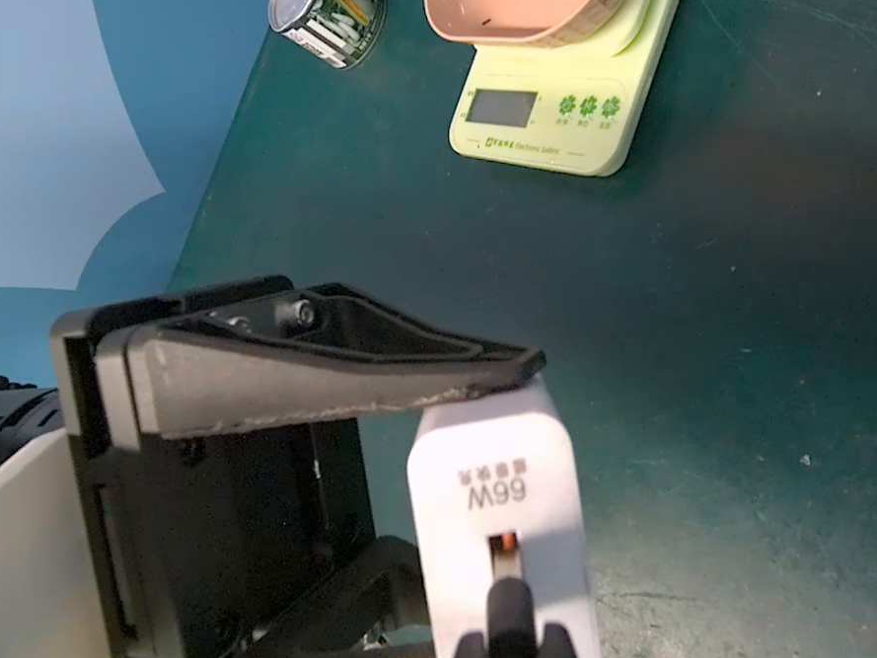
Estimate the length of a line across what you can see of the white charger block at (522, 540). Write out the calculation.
True span: about 2.8 cm
Opposite edges: (420, 554), (584, 532)
Apparent span = sqrt((584 - 420)^2 + (554 - 532)^2) = 165 px
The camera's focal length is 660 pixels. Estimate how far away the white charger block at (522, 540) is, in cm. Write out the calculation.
Distance from the camera = focal length * true span / apparent span = 660 * 2.8 / 165 = 11.2 cm
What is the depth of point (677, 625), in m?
0.284
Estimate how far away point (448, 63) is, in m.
0.487
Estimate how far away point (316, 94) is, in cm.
60.4
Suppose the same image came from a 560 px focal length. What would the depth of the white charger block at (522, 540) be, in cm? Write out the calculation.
Distance from the camera = focal length * true span / apparent span = 560 * 2.8 / 165 = 9.5 cm
